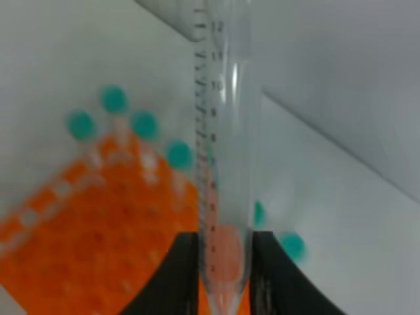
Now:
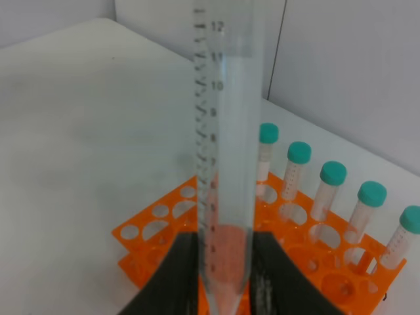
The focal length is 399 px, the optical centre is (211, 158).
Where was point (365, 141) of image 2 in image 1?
[261, 64]
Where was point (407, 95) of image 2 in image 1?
[300, 21]
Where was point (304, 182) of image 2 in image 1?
[188, 120]
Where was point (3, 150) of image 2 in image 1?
out of view
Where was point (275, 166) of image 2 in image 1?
[157, 101]
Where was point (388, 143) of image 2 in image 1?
[282, 70]
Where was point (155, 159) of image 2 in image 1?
[13, 99]
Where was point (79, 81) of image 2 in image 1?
out of view
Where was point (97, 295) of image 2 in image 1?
out of view
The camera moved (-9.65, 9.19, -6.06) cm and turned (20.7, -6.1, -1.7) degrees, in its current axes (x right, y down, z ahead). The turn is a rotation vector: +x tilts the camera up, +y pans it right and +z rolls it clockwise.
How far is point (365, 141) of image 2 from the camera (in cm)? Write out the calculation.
Same point in image 1: (261, 64)
Lens distortion: small
Without the rotation = (261, 64) rotated by (-20.7, 6.1, 1.7) degrees = (305, 212)
Parallax in y = 212 - 141 = 71 px
Pixels from centre = 212 - 158 = 54 px
Depth = (focal length * move down - pixels from centre * move ahead) / parallax = (399 * 9.19 - 54 * (-6.06)) / 71 = (3666.81 - (-327.24)) / 71 = 3994.05 / 71 = 56.3 cm
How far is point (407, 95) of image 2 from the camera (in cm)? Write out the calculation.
Same point in image 1: (300, 21)
Lens distortion: small
Without the rotation = (300, 21) rotated by (-20.7, 6.1, 1.7) degrees = (342, 172)
Parallax in y = 172 - 95 = 77 px
Pixels from centre = 172 - 158 = 14 px
Depth = (focal length * move down - pixels from centre * move ahead) / parallax = (399 * 9.19 - 14 * (-6.06)) / 77 = (3666.81 - (-84.84)) / 77 = 3751.65 / 77 = 48.7 cm
